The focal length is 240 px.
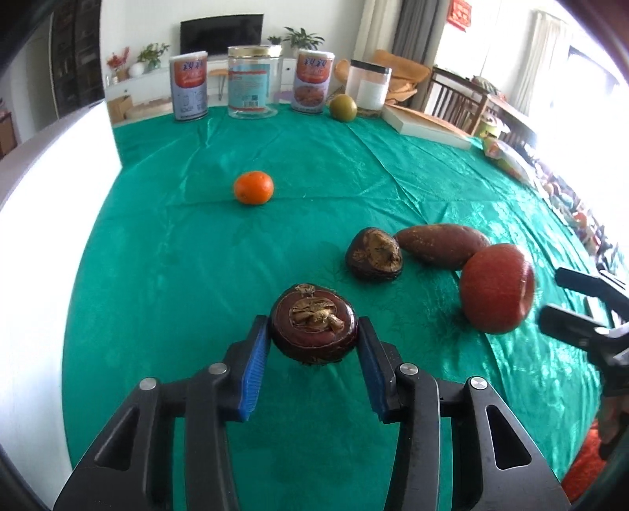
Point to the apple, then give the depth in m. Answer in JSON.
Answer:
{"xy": [497, 289], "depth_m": 0.123}

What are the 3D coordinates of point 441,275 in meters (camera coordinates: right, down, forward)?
(0.112, 0.013, 0.187)

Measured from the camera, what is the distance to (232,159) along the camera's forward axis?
0.821 ft

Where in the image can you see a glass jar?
[254,83]

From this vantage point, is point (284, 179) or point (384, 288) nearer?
point (384, 288)

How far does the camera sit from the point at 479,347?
0.147 m

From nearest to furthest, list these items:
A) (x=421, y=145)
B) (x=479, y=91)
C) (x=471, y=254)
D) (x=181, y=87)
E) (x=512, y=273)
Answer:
(x=512, y=273) < (x=471, y=254) < (x=181, y=87) < (x=421, y=145) < (x=479, y=91)

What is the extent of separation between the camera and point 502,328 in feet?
0.405

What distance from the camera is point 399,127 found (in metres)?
0.387

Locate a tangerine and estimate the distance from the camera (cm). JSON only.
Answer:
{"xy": [254, 188], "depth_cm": 19.1}

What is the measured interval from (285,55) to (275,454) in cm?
288.3

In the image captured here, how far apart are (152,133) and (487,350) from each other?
19.72 inches

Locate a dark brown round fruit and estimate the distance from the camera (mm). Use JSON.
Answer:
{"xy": [313, 332], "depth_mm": 104}

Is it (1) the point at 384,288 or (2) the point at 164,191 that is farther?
(2) the point at 164,191

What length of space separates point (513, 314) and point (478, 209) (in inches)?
8.25

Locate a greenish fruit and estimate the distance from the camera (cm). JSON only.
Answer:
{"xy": [343, 107], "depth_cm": 35.2}

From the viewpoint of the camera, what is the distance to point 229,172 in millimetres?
233

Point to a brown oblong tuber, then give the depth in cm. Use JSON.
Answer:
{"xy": [442, 244], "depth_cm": 17.0}

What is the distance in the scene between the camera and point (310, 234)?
19.4 cm

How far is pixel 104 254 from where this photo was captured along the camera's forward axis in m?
0.150

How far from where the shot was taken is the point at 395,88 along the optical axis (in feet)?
4.628

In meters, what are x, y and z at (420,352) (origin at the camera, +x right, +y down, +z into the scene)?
(0.073, 0.062, 0.143)

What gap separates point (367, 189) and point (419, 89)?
2.479 metres
